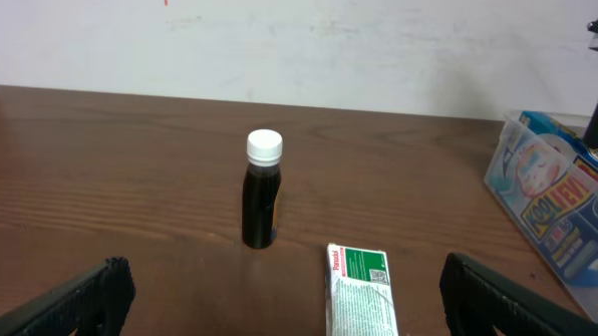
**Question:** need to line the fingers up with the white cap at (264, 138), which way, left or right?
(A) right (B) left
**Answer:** B

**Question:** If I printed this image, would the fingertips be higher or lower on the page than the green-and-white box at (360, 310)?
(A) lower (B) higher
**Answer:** B

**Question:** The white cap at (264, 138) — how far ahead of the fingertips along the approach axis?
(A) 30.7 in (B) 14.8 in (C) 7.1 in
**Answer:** C

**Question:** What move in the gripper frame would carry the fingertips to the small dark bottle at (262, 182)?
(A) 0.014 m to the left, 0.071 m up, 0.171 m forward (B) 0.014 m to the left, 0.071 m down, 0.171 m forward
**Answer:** B

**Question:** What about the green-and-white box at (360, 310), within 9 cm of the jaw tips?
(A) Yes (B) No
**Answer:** B

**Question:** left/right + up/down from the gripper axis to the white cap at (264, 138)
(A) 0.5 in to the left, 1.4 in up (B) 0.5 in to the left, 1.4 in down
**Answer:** B

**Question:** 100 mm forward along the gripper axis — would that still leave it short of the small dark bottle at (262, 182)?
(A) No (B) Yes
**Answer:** B

